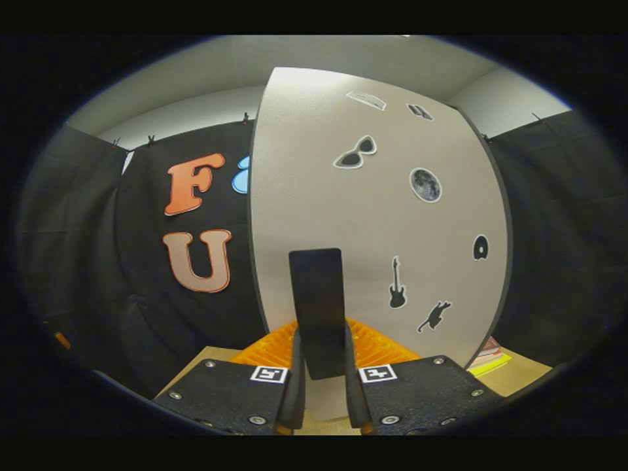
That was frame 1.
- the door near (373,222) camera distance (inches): 7.8
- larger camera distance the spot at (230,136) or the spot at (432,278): spot at (230,136)
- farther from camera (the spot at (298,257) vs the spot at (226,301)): spot at (226,301)
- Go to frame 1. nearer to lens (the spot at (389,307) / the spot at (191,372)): spot at (191,372)
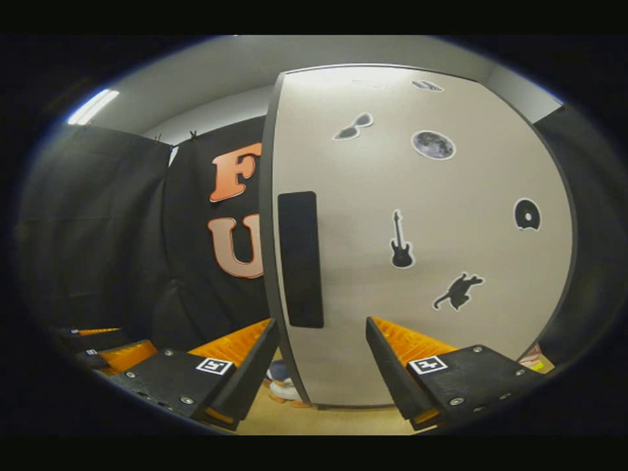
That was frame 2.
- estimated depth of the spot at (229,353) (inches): 3.5
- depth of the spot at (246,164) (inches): 30.5
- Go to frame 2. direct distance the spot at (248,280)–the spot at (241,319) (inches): 7.1
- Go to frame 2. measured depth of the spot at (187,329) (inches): 26.9
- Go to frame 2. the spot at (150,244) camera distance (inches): 26.5
